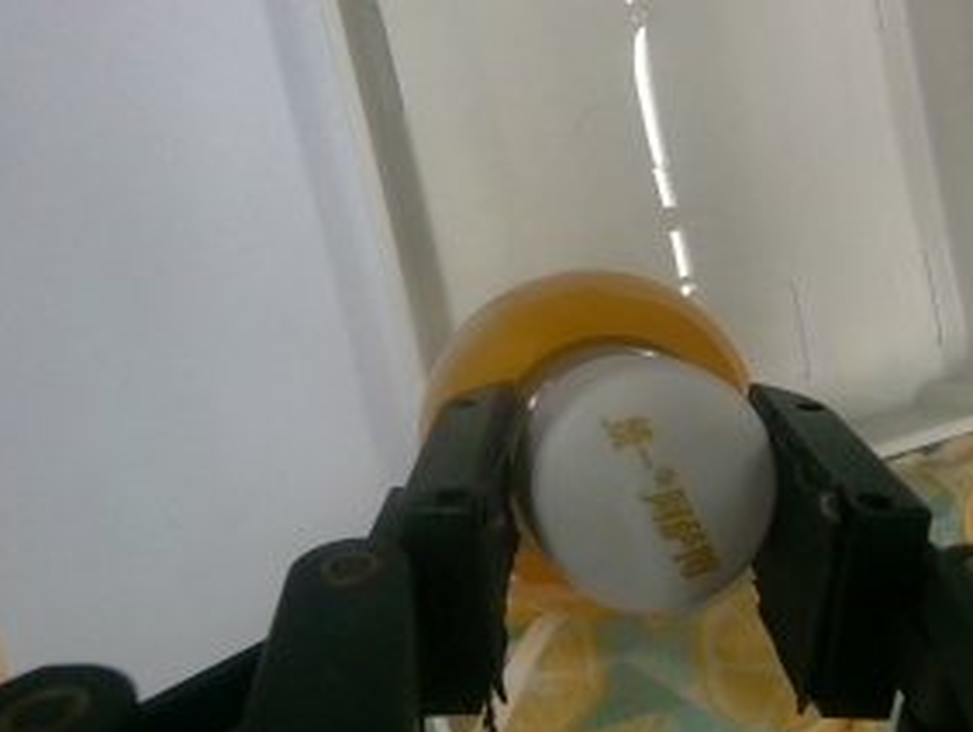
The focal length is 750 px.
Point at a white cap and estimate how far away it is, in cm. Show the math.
Pixel: (650, 460)
Endpoints: (648, 353), (648, 609)
Size in the image = 609 − 353 = 256 px
True size ≈ 3.1 cm
Distance from the camera = focal length × true size / size in the image = 750 × 3.1 / 256 = 9.1 cm
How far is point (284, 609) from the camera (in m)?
0.065
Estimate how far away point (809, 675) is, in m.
0.082
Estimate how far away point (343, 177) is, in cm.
23.8
